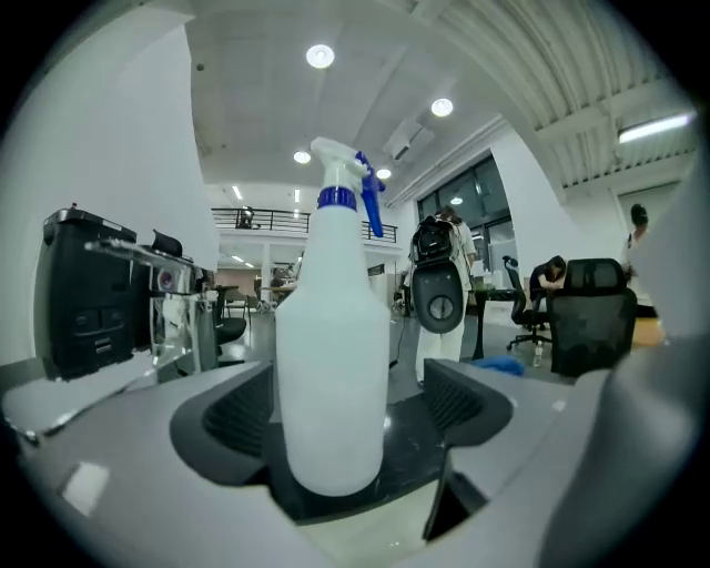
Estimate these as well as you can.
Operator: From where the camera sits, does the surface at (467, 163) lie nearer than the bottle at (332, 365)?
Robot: no
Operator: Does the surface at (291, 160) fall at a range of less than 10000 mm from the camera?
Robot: yes
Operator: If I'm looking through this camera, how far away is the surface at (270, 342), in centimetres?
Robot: roughly 217.7 cm
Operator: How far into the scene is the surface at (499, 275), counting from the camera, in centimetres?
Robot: roughly 129.7 cm
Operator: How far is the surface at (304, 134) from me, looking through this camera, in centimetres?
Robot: roughly 401.3 cm
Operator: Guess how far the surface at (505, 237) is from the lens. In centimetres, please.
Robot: roughly 327.2 cm
